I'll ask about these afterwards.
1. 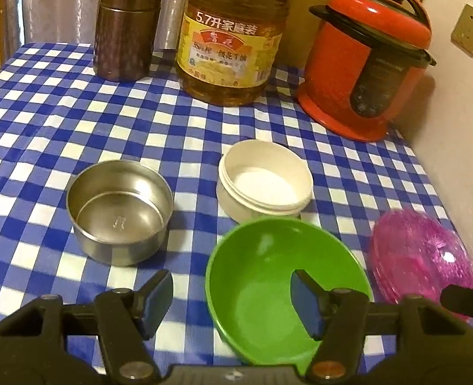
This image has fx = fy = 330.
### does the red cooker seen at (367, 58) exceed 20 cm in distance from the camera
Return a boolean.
True

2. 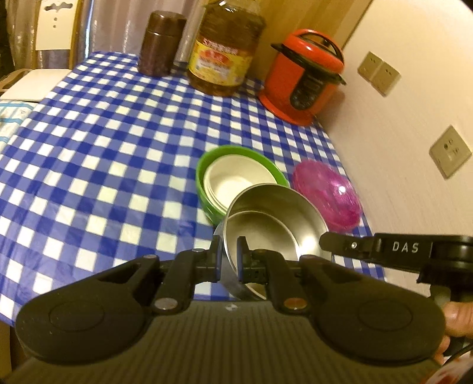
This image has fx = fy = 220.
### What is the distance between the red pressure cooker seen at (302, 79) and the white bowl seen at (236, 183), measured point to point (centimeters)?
approx 36.9 cm

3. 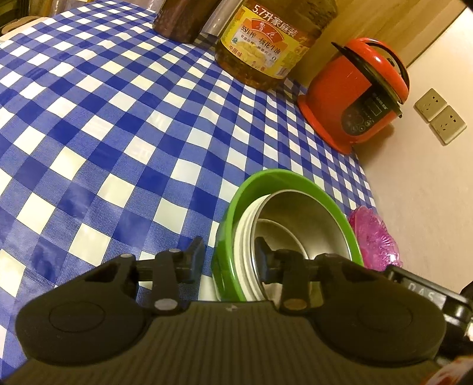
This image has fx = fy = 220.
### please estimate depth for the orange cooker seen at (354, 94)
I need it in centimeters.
38.2 cm from the camera.

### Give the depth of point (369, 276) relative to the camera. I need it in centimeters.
Roughly 7.1 cm from the viewpoint.

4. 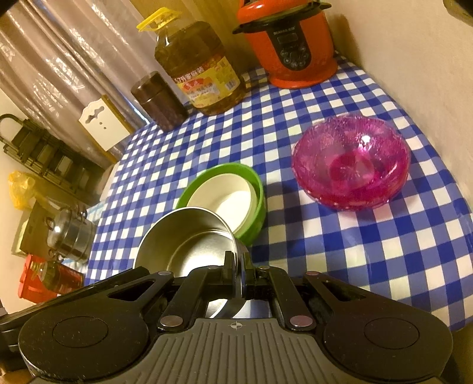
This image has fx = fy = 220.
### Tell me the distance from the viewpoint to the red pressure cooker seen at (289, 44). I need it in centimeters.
It's roughly 38.7 cm from the lens.

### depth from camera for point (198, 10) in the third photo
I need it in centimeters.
Roughly 34.8 cm.

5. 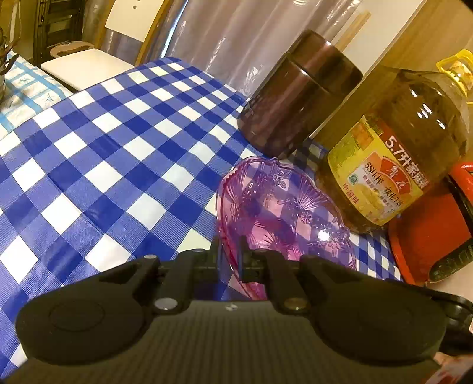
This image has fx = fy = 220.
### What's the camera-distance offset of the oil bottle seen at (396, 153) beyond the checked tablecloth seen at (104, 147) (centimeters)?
3.1 cm.

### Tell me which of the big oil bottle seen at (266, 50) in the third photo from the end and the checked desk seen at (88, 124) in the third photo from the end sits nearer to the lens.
The checked desk is closest.

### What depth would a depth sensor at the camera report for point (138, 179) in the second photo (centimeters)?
It's 35.2 cm away.

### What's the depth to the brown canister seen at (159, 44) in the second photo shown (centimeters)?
It's about 50.0 cm away.

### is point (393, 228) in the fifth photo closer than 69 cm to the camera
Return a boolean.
True

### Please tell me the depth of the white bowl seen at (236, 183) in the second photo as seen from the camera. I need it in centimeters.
It's 38.6 cm away.

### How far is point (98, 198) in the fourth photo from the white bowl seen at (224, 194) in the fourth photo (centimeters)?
208.8 cm

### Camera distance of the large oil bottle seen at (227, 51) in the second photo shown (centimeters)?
The depth is 48.7 cm.

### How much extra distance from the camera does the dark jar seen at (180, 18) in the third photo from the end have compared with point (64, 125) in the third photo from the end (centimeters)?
Around 18.0 cm deeper.

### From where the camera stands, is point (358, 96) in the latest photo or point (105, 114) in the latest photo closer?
That's point (105, 114) in the latest photo.

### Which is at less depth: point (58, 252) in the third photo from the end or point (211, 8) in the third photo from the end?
The nearer one is point (58, 252) in the third photo from the end.

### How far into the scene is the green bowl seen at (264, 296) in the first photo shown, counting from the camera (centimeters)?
Close to 31.2 cm.

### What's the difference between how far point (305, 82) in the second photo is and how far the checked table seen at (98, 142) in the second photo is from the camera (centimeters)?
16.6 cm farther.

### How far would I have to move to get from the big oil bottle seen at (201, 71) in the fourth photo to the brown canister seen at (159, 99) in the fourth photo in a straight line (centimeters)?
approx 19.7 cm

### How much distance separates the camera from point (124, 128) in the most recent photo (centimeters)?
Its depth is about 22.7 cm.

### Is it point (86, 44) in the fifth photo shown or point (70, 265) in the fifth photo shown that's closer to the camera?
It looks like point (70, 265) in the fifth photo shown is nearer.

